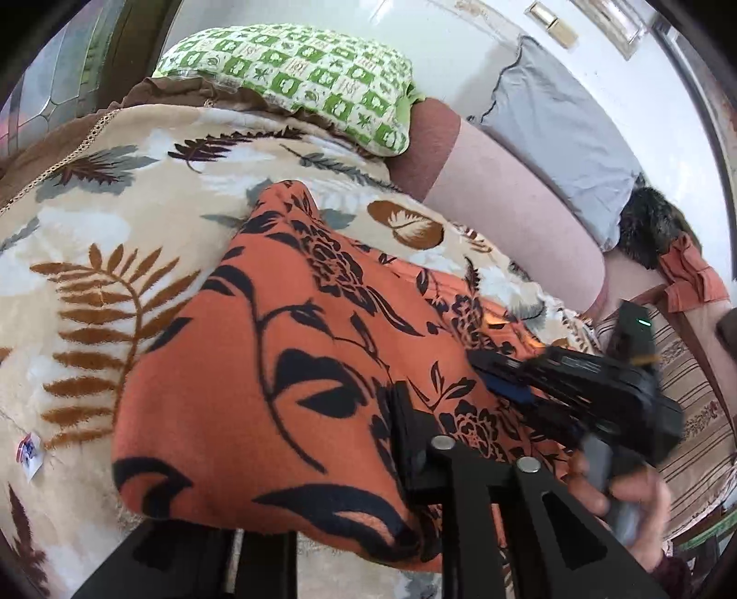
- Give me the depth of the spot at pixel [268, 418]. [meters] Leave out the unit.
= 0.063
- What distance is there between the brown bolster at [433, 148] and the grey cushion at [562, 152]? [meters] Leave out the unit.
= 0.405
- How much distance lies between the spot at pixel [501, 376] and the spot at pixel [499, 450], point to point? [meters] Leave out the unit.
= 0.058
- Would the brown bolster at [433, 148] be more than 0.86m from the camera in this shot? True or false?
= False
- How far is the grey cushion at [562, 152] from where the picture was taken? [meters] Leave out the unit.
= 0.524
- If you stretched a string from the spot at pixel [392, 120] straight to the spot at pixel [429, 301], how long would it be? [meters] Leave out the unit.
= 0.329
- What's the depth to the spot at pixel [499, 450]? [meters] Leave out the unit.
= 0.179
